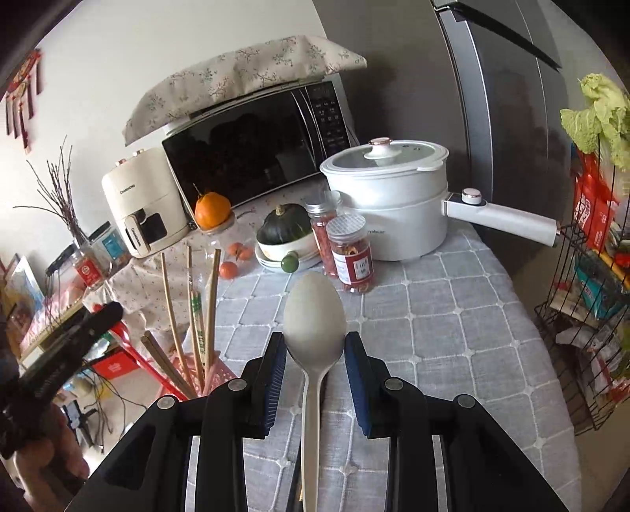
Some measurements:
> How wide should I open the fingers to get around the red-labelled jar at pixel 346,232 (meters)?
0.055m
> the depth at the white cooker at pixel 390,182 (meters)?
0.313m
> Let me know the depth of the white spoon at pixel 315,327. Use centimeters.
12.3cm
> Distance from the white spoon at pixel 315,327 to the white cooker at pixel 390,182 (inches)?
10.6in
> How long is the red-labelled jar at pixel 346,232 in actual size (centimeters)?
12.3cm
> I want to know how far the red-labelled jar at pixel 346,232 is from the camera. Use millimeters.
323mm
